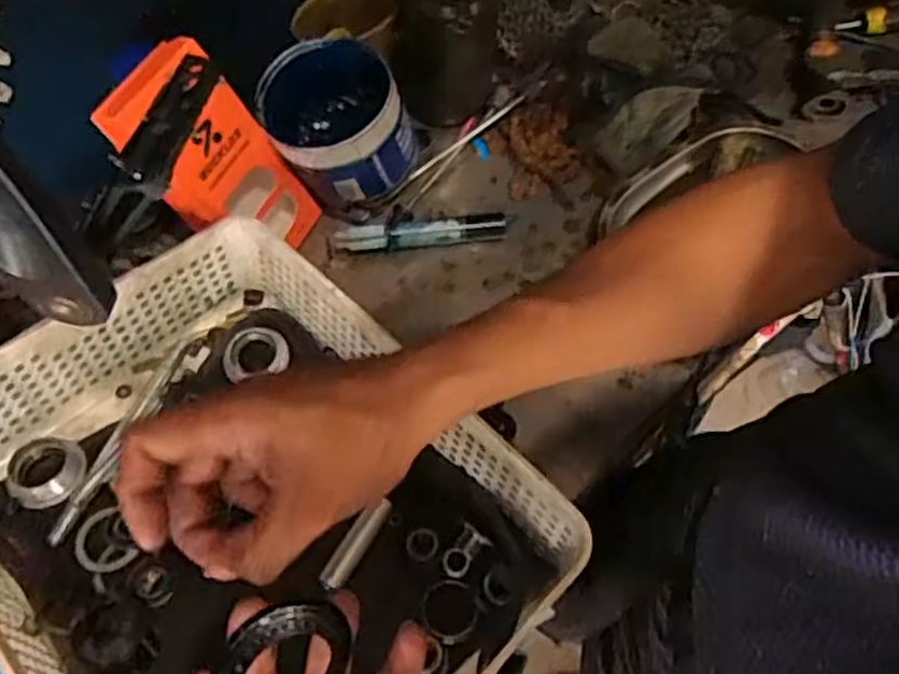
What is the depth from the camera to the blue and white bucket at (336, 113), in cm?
60.6
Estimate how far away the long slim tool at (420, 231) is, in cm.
62.5
